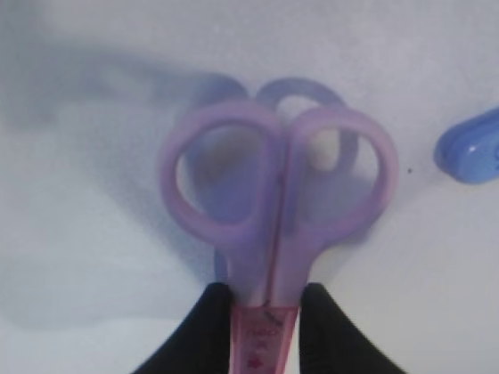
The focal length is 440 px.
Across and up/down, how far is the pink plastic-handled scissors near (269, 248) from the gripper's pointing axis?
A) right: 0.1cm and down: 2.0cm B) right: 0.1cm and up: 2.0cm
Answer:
B)
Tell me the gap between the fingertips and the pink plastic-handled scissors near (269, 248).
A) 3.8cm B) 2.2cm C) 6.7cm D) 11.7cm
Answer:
B)
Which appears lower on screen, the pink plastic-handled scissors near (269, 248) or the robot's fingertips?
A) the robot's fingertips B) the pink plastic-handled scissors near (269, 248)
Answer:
A)
